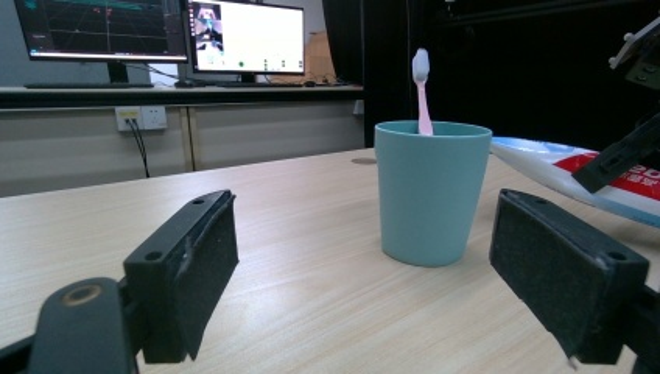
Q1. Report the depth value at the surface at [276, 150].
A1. Approx. 1678 millimetres.

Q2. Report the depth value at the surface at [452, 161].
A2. Approx. 223 millimetres.

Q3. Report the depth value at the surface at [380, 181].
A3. Approx. 260 millimetres.

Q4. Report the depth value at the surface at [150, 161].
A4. Approx. 1347 millimetres.

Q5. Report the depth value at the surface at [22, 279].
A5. Approx. 237 millimetres.

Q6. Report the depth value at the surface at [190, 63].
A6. Approx. 1651 millimetres.

